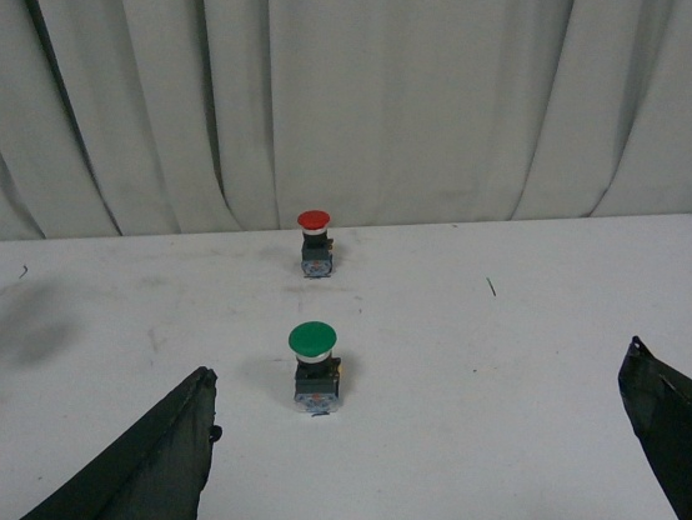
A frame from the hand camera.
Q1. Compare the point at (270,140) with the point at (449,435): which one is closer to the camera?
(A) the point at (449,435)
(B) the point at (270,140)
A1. (A) the point at (449,435)

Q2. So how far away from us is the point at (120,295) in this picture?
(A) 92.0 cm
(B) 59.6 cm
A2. (B) 59.6 cm

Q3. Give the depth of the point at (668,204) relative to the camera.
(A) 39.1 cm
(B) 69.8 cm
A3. (B) 69.8 cm

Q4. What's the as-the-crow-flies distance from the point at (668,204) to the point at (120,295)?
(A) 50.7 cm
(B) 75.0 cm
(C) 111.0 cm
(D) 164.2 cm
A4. (B) 75.0 cm

